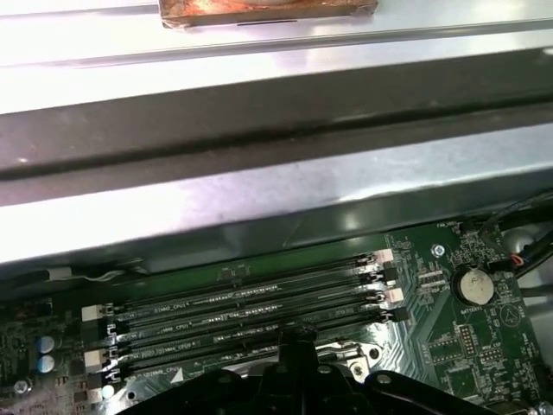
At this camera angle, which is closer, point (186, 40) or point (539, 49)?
point (539, 49)

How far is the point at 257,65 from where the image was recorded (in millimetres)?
240

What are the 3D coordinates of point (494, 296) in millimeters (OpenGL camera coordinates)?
(129, -50, -199)

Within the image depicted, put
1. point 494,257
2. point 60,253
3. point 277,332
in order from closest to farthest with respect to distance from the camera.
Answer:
1. point 60,253
2. point 277,332
3. point 494,257

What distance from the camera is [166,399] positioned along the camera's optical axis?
90 mm

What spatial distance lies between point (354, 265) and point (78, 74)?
0.21m

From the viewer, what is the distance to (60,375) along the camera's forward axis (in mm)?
171

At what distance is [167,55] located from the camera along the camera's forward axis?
23.7 centimetres

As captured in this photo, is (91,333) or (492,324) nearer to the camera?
(91,333)

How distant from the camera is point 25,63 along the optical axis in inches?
8.70

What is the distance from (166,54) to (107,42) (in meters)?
0.04

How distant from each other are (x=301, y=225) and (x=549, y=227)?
0.646 feet

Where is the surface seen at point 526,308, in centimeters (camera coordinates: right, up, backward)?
(14.8, -5.7, -20.0)

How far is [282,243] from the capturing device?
178 mm

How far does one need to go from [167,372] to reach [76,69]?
19.8cm

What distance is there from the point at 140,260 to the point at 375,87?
14.7 cm

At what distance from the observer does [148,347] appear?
0.17m

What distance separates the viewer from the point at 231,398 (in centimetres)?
9.5

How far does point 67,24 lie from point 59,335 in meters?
0.20

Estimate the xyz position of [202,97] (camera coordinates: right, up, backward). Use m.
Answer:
(-0.009, 0.015, -0.045)

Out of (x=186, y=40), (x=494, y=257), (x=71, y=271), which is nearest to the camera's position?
(x=71, y=271)

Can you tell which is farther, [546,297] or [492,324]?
[546,297]

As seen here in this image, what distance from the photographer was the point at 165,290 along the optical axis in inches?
7.24
